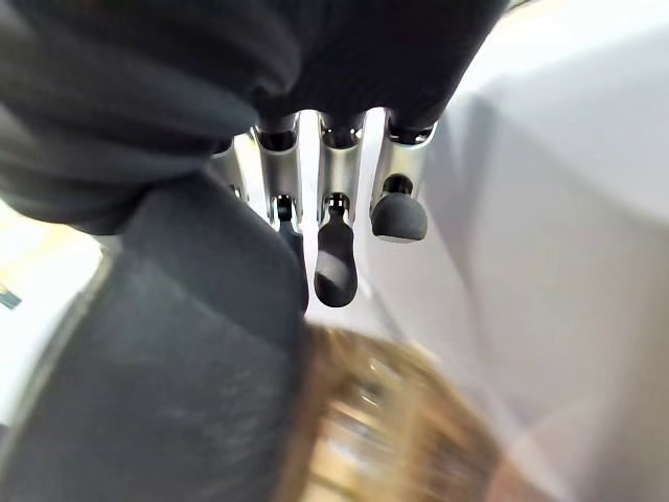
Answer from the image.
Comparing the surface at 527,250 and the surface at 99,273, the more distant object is the surface at 527,250.
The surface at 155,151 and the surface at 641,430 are twenty centimetres apart.
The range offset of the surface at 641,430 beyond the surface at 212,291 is six centimetres.
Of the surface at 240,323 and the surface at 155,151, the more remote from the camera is the surface at 240,323.
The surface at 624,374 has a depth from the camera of fourteen centimetres.
